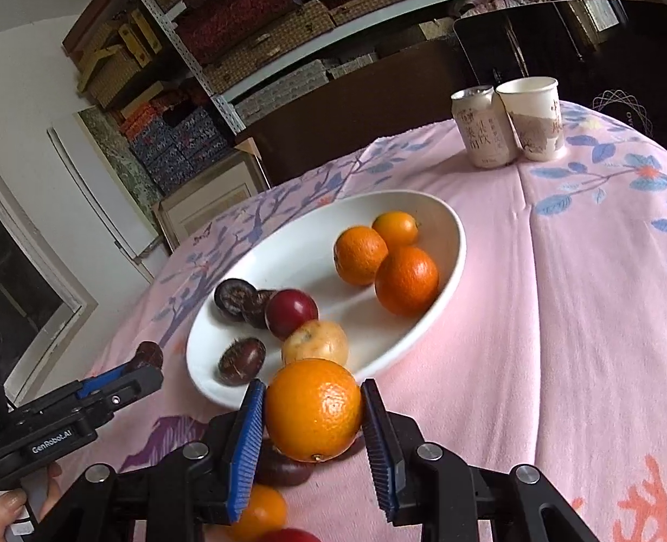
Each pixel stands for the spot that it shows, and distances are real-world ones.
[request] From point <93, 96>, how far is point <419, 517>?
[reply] roughly 201.1 cm
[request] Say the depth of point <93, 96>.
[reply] The camera is 124.9 cm from point <93, 96>.
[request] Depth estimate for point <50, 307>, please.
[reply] I'd estimate 109.5 cm.
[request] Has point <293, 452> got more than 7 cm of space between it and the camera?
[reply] yes
